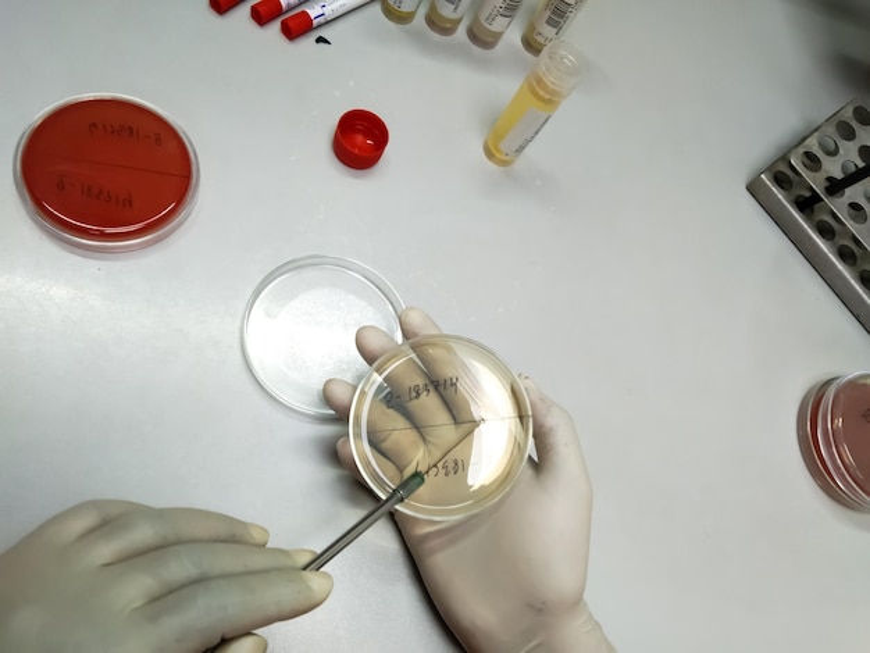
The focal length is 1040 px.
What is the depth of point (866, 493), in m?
0.566
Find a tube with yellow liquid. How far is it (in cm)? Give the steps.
Location: (534, 102)
Endpoints: (492, 161), (574, 46)
Size in pixels = √((574 − 492)² + (161 − 46)²) = 141 px
Physical size ≈ 7.4 cm
Depth = focal length × physical size / size in pixels = 1040 × 7.4 / 141 = 54.6 cm
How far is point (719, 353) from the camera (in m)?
0.589
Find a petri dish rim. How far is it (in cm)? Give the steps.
Location: (107, 242)
Endpoints: (13, 159), (196, 197)
Size in pixels = √((196 − 13)² + (197 − 159)²) = 187 px
Physical size ≈ 9.0 cm
Depth = focal length × physical size / size in pixels = 1040 × 9.0 / 187 = 50.1 cm
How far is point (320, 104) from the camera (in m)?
0.559
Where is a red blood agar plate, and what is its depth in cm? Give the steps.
Location: (106, 172)
Endpoints: (15, 157), (198, 188)
Size in pixels = √((198 − 15)² + (188 − 157)²) = 186 px
Physical size ≈ 8.9 cm
Depth = focal length × physical size / size in pixels = 1040 × 8.9 / 186 = 49.8 cm
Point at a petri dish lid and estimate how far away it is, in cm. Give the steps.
Location: (441, 425)
Endpoints: (371, 366), (512, 485)
Size in pixels = √((512 − 371)² + (485 − 366)²) = 185 px
Physical size ≈ 8.5 cm
Depth = focal length × physical size / size in pixels = 1040 × 8.5 / 185 = 47.8 cm
